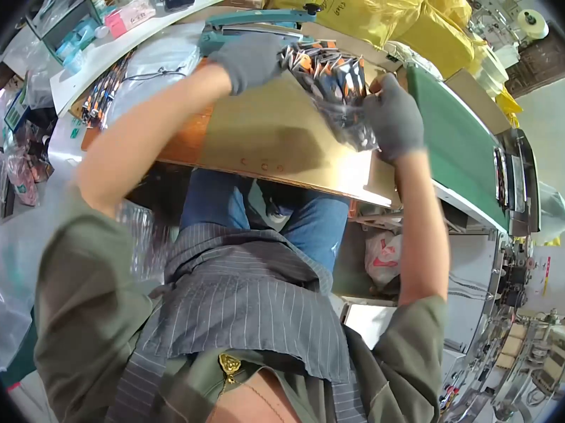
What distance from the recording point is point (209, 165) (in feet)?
1.522

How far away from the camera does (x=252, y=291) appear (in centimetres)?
21.1

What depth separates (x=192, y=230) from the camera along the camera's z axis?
0.452m

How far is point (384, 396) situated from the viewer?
0.424 feet

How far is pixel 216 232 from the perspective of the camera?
449mm

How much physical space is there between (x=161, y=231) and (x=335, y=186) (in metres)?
0.641

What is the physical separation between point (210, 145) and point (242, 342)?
423 millimetres

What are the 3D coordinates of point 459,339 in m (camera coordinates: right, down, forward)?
(1.152, 0.834, 0.853)

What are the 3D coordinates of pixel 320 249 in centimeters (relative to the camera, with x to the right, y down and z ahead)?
(8.9, 9.0, 50.4)

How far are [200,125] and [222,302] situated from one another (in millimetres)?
414

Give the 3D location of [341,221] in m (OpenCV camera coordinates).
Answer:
(0.149, 0.025, 0.535)

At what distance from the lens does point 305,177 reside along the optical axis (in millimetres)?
492

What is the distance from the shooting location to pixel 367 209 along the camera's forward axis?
0.944 meters

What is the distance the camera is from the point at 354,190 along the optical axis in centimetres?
50.6

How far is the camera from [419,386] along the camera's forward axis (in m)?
0.130
